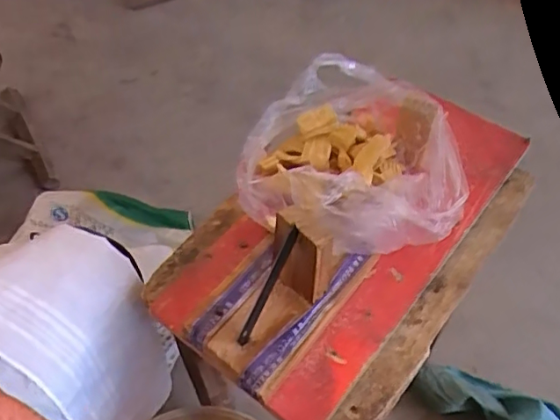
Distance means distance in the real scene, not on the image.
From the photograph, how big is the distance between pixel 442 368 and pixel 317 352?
48.9cm

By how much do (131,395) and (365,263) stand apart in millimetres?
257

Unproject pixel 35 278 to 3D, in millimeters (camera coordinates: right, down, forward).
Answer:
(-194, 54, 445)

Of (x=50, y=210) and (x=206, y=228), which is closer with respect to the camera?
(x=206, y=228)

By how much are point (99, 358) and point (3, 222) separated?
0.81 metres

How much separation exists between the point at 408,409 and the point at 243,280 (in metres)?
0.52

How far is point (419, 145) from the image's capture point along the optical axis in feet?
1.68

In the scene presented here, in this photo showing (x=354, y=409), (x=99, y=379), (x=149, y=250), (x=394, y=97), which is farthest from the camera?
(x=149, y=250)

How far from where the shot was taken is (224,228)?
0.52 m

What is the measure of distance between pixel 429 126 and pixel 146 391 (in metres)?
0.37

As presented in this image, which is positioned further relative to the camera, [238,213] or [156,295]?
[238,213]

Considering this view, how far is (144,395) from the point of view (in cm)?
54.8

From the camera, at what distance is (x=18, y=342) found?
422mm

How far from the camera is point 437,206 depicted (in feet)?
1.53

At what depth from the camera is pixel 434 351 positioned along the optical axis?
87.7 centimetres

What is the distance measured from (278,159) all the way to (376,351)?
200mm

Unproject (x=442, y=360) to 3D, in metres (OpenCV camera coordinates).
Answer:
(0.253, 0.235, 0.872)

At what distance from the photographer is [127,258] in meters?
0.50

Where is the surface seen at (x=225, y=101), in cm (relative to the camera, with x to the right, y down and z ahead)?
(-12.5, -24.9, 128.3)

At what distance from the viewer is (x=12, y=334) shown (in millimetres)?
421

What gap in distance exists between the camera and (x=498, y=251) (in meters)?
0.98

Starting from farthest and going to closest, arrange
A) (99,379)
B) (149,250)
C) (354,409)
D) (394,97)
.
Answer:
(149,250)
(394,97)
(99,379)
(354,409)

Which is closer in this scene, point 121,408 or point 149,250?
point 121,408
